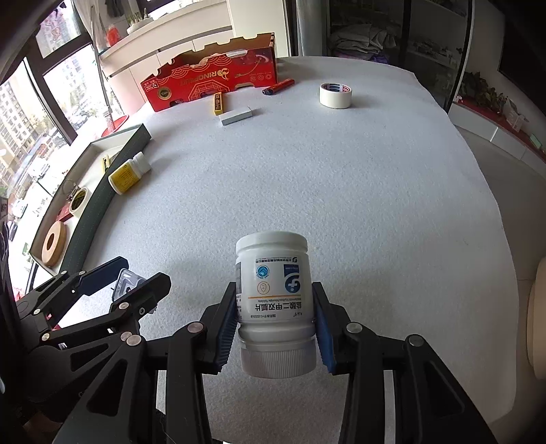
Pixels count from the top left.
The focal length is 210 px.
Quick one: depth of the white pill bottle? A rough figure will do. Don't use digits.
four inches
